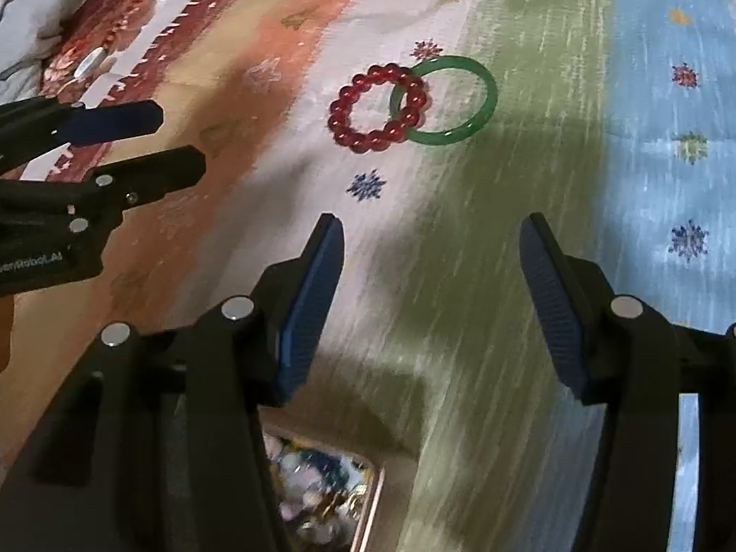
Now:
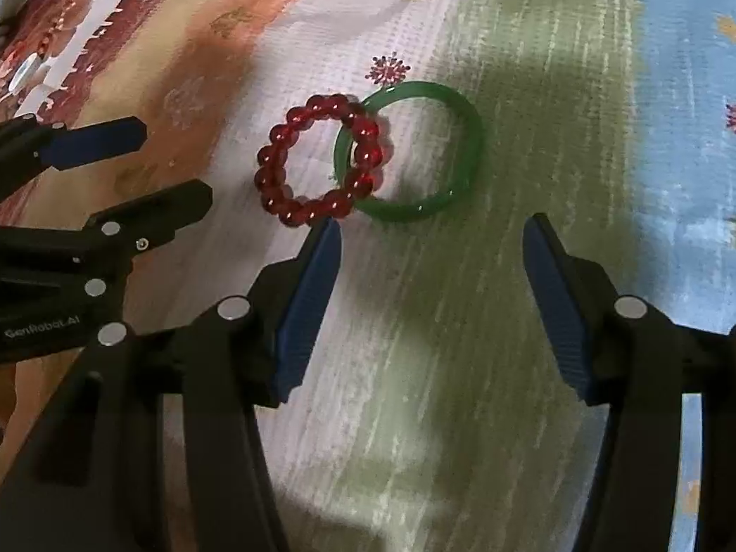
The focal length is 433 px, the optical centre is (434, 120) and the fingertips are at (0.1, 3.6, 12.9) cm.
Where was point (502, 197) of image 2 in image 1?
[510, 128]
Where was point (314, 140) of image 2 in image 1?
[372, 98]
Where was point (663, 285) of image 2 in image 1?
[627, 180]
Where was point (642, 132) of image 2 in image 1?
[610, 86]
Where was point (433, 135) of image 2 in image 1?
[460, 91]
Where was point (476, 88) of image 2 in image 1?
[491, 61]
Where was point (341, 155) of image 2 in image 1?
[394, 105]
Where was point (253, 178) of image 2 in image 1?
[326, 123]
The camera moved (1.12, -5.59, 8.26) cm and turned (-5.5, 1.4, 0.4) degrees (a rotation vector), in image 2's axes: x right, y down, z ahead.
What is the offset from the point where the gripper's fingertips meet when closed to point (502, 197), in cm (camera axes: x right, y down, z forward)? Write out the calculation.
Same point in image 1: (510, 128)
Lens distortion: small
Corrected for the turn = (510, 128) rotated by (5.5, -1.4, -0.4) degrees = (499, 86)
Shift in y = 86 - 197 = -111 px
Pixels from centre = 86 - 120 = -34 px
Depth = (focal length · move down - pixels from centre · move ahead) / shift = (433 · (-5.59) - (-34) · 8.26) / (-111) = (-2420.47 - (-280.84)) / (-111) = -2139.63 / (-111) = 19.3 cm
Right of the camera = (x - centre x) · depth / focal length = (502 - 434) · 19.3 / 433 = 3.0 cm
Down from the camera = (y - centre y) · depth / focal length = (197 - 120) · 19.3 / 433 = 3.4 cm
From the fingertips = (right, down, depth) - fingertips = (3.0, 3.4, 19.3) - (0.1, 3.6, 12.9) = (2.9, -0.2, 6.4) cm
Between the fingers? no
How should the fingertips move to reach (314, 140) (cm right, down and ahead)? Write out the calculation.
Same point in image 1: (372, 98)
Lens distortion: small
Corrected for the turn = (372, 98) rotated by (5.5, -1.4, -0.4) degrees = (360, 56)
Shift in y = 56 - 140 = -84 px
Pixels from centre = 56 - 120 = -64 px
Depth = (focal length · move down - pixels from centre · move ahead) / shift = (433 · (-5.59) - (-64) · 8.26) / (-84) = (-2420.47 - (-528.64)) / (-84) = -1891.83 / (-84) = 22.5 cm
Right of the camera ≈ -6.4 cm
Down from the camera ≈ 1.1 cm
From the fingertips = (right, down, depth) - fingertips = (-6.4, 1.1, 22.5) - (0.1, 3.6, 12.9) = (-6.5, -2.5, 9.6) cm
Between the fingers? no
